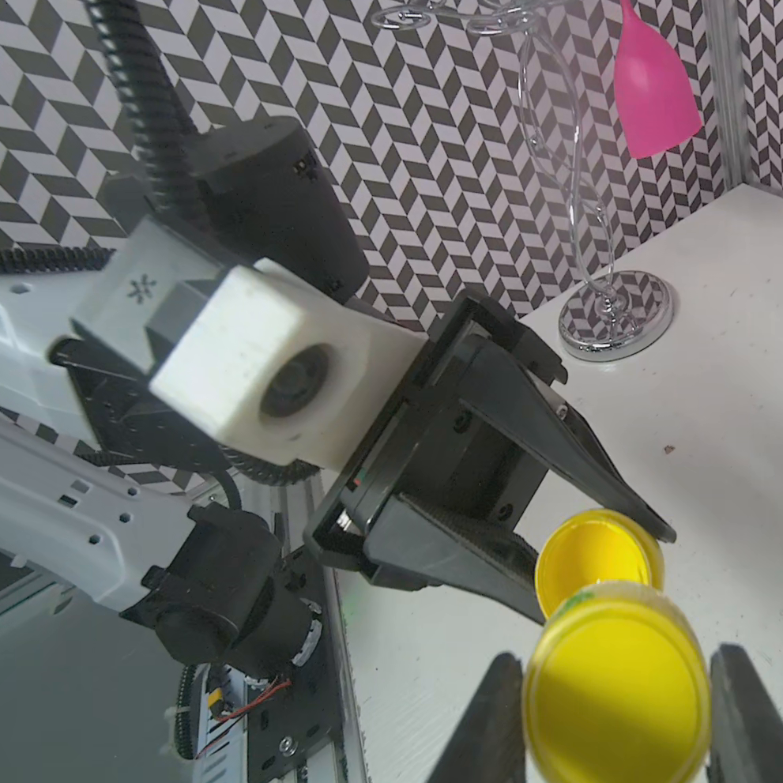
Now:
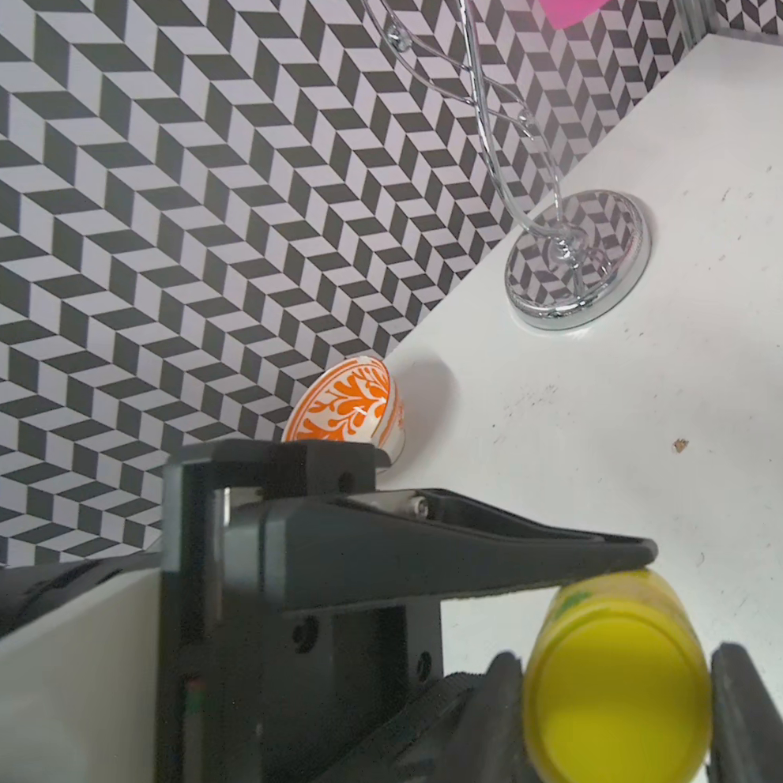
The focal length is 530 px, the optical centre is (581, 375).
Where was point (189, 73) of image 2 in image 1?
[382, 132]
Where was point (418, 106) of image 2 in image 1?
[522, 187]
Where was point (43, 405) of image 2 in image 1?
hidden
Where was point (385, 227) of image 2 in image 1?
[475, 264]
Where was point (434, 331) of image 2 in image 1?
hidden
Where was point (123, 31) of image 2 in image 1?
[353, 100]
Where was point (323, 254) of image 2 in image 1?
[427, 272]
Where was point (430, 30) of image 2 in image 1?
[543, 140]
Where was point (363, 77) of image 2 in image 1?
[490, 159]
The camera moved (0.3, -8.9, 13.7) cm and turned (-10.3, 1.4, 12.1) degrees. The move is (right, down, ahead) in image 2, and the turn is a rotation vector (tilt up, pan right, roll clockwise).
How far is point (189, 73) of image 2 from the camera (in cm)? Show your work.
Match in image 1: (382, 132)
Lens distortion: small, but non-square pixels can throw off triangulation
Depth ≈ 41.5 cm
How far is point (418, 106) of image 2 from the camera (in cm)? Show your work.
Match in image 1: (522, 187)
Lens distortion: small, but non-square pixels can throw off triangulation
Depth ≈ 51.9 cm
